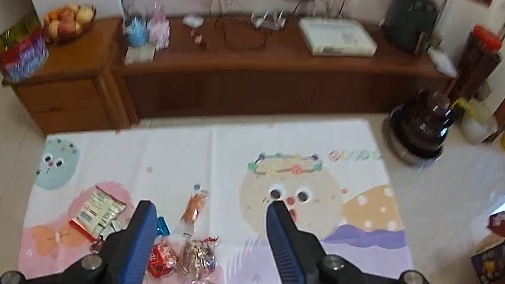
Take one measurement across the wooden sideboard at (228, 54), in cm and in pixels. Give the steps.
Real span ≈ 48.3 cm
Edge pixels: (226, 16), (233, 115)
Apparent span = √((233 - 226)² + (115 - 16)²) = 99 px
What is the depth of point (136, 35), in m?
1.157
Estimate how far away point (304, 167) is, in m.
0.465
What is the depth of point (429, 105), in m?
1.011
